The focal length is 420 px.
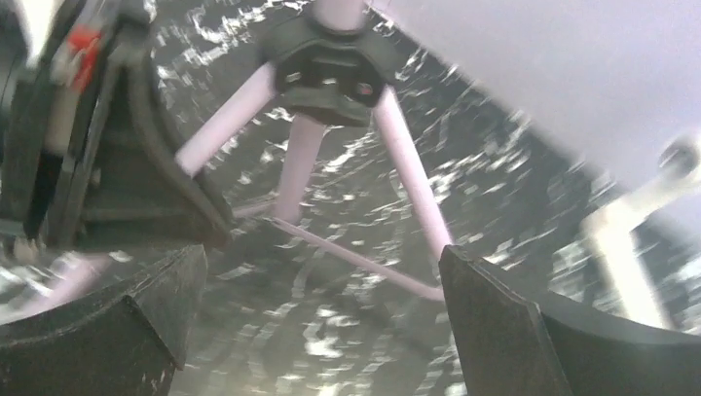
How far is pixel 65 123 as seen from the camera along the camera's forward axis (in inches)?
5.65

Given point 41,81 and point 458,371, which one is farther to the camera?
point 458,371

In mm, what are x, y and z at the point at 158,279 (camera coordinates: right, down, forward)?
(-49, 21, 104)

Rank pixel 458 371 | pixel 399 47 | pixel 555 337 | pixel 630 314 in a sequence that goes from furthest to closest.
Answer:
pixel 399 47, pixel 630 314, pixel 458 371, pixel 555 337

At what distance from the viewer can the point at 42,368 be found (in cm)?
6.1

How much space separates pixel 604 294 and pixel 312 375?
316 millimetres

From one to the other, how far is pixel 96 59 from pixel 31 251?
8.5cm

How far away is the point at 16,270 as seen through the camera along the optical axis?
31.2 centimetres

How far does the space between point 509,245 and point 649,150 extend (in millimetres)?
197

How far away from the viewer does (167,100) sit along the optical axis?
422mm

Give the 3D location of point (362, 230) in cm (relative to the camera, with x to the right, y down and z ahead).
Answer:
(1.1, 3.1, 40.9)

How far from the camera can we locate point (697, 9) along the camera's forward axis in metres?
0.384

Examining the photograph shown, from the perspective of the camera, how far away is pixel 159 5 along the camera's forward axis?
1.578 ft

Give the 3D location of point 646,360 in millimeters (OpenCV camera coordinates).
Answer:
(38, 21, 55)

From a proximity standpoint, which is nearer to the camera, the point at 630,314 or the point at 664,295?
the point at 630,314

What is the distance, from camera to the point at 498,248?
17.34 inches

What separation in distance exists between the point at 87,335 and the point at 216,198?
161 mm

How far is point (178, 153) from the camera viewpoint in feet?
0.641

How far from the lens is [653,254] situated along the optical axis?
493 millimetres

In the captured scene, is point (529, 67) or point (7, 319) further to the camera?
point (529, 67)

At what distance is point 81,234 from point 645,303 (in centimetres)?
48.1

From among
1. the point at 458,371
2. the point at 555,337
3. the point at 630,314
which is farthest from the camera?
the point at 630,314

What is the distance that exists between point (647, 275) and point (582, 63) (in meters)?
0.242
